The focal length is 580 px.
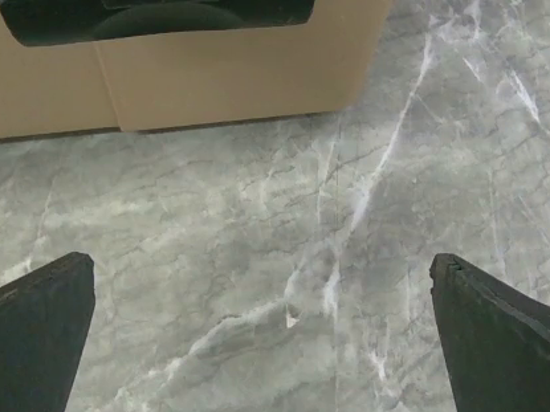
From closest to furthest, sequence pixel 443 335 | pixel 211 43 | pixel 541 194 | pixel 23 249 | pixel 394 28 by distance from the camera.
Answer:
pixel 443 335 < pixel 211 43 < pixel 23 249 < pixel 541 194 < pixel 394 28

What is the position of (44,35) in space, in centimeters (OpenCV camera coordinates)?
(-3.7, -2.8, 9.3)

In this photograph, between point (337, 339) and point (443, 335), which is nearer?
point (443, 335)

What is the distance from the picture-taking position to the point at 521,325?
93 millimetres

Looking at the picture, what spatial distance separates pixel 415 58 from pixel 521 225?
3.97 inches

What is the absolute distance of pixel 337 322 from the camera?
0.221 metres

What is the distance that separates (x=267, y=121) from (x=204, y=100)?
39 millimetres

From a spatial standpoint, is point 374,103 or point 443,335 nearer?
point 443,335

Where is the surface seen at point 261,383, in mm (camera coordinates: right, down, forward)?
(-5, 64, 208)

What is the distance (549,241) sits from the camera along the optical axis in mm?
243

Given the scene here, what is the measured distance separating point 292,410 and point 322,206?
84 millimetres

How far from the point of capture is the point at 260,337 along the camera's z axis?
0.709ft

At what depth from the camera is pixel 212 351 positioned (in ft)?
0.697

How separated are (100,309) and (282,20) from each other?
154 millimetres

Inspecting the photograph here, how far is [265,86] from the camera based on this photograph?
23.3 centimetres

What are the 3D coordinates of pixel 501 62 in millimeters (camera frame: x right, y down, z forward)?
(117, -74, 293)

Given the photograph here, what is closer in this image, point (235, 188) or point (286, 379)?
point (286, 379)

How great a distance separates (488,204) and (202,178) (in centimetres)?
12.5

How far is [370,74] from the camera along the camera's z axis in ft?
0.929

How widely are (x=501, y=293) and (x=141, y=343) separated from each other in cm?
14.2

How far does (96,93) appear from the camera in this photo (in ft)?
0.734

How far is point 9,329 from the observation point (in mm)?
105

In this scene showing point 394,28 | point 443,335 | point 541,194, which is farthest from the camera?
point 394,28
